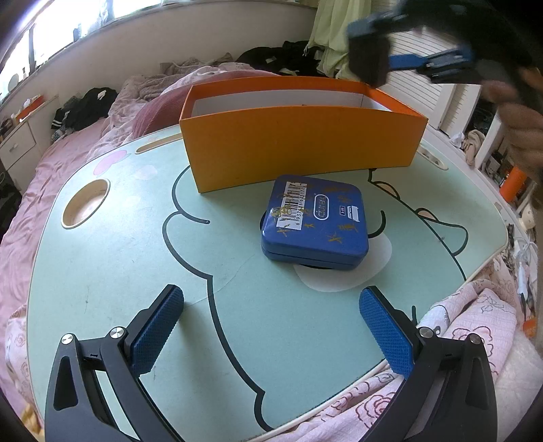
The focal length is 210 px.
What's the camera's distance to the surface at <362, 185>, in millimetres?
roughly 179 millimetres

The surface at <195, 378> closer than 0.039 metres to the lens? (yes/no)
no

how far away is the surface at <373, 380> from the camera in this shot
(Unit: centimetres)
roughly 7.6 centimetres

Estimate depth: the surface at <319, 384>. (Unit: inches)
roughly 3.3 inches

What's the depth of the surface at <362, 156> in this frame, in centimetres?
roughly 17.9 centimetres

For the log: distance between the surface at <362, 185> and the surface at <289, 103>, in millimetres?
roughly 140 millimetres

